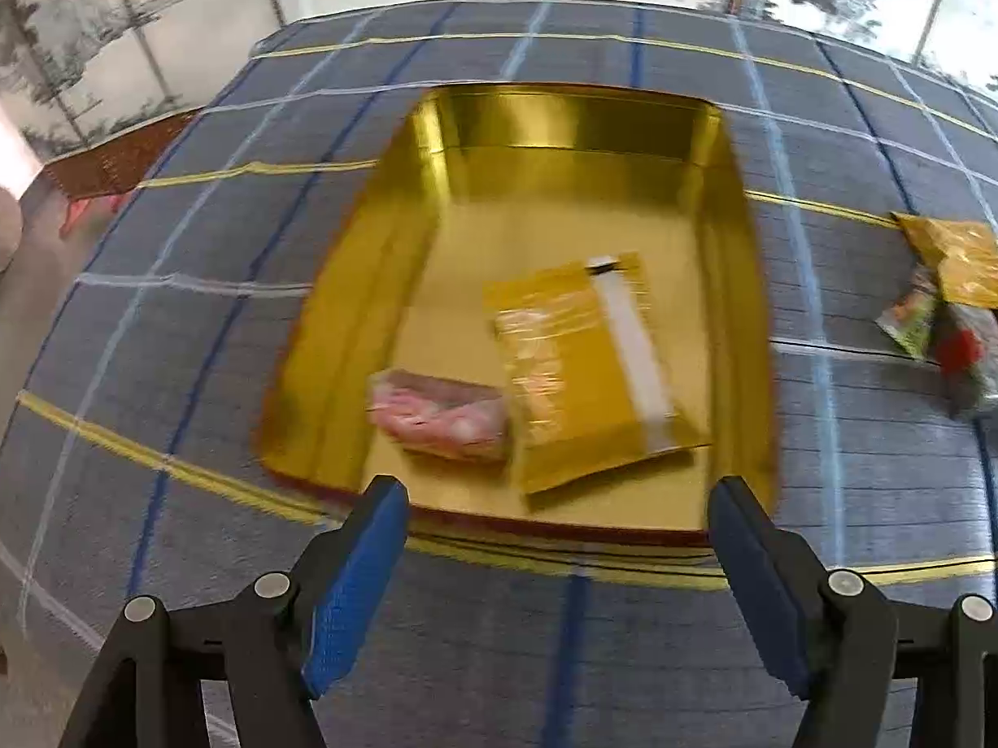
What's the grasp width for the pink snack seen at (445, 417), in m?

0.027 m.

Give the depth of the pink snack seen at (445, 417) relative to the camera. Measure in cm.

16.9 cm.

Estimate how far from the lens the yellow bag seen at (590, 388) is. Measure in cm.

18.7 cm.

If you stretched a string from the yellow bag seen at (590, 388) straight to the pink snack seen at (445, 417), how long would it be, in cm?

5.5 cm.

